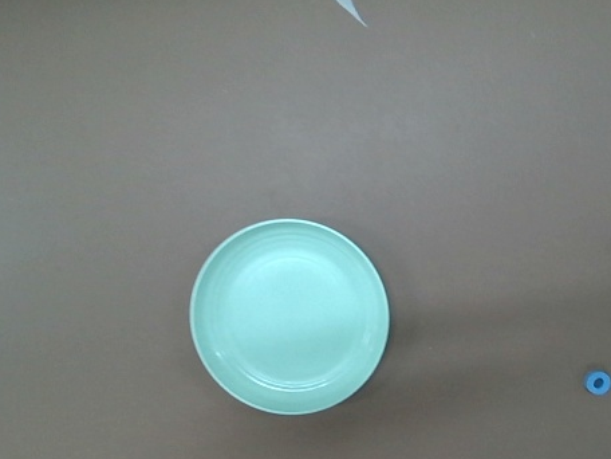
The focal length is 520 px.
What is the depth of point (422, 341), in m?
0.542
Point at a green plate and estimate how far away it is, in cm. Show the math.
Location: (290, 308)
Endpoints: (190, 316), (389, 316)
Span in the image = 389 - 190 = 199 px
Actual span ≈ 19.8 cm
Distance from the camera = focal length · actual span / span in the image = 520 · 19.8 / 199 = 51.7 cm
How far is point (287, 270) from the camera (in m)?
0.529
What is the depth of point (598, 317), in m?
0.533
